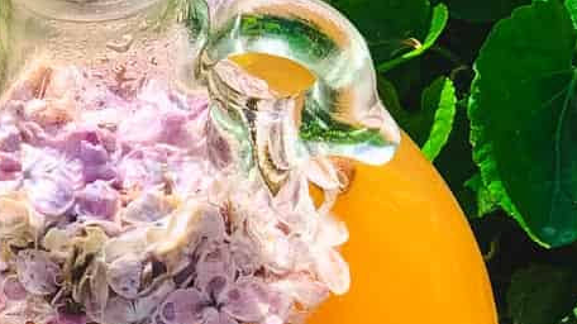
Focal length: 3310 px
Operator: Tell me the distance from the camera to the dried flower cluster. I need it in mm. A rough figure will do. Just the number.
Robot: 660
Operator: Does the broad green leaf at pixel (564, 119) appear deeper in the image than the jug neck?
Robot: yes
Operator: Depth to pixel (72, 65), please. I need it in mm. A rough figure will do. Just the number.
Robot: 667
Operator: Tell me how far into the scene pixel (181, 253) sits, measured from the camera. I need it in mm. A rough figure will do. Just the number.
Robot: 664
Operator: What is the depth value of pixel (99, 189), in mm? A rough figure will do. Just the number.
Robot: 662
